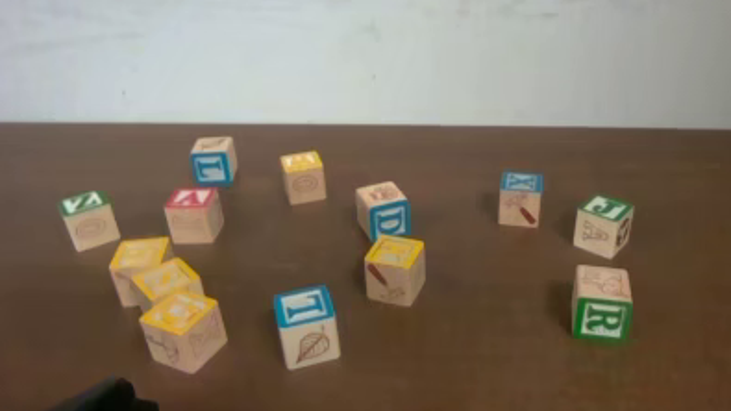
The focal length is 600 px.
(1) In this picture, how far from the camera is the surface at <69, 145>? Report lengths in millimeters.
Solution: 629 mm
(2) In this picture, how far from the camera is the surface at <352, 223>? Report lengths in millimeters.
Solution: 468 mm
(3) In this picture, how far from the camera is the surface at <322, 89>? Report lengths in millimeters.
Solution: 625 mm
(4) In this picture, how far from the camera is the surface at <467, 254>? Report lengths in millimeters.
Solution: 420 mm
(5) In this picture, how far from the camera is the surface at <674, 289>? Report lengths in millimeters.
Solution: 370 mm
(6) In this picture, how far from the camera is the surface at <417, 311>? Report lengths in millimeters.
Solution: 372 mm
